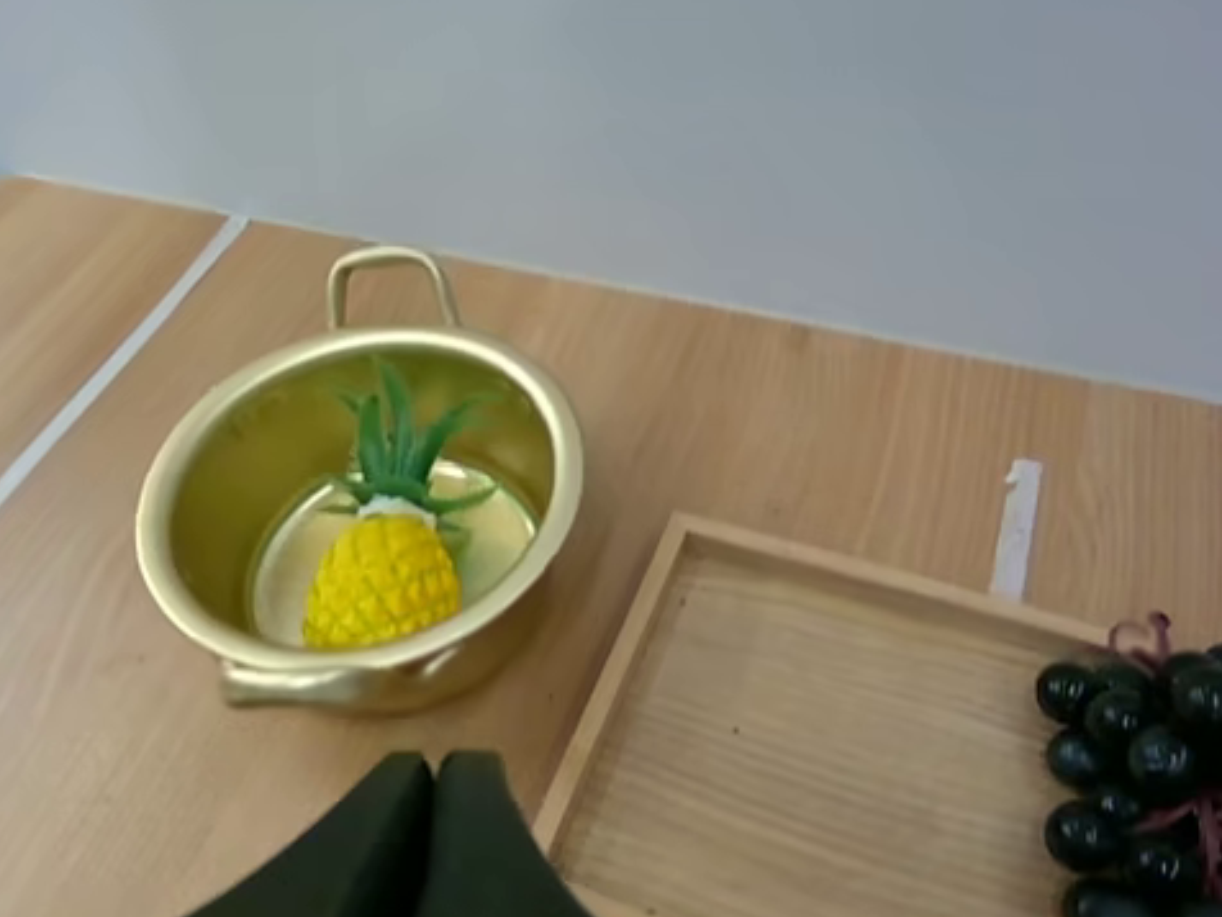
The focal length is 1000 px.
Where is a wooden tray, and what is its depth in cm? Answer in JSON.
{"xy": [804, 794], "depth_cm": 31.6}
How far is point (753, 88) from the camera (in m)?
0.425
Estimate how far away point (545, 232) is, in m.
0.529
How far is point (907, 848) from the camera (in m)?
0.303
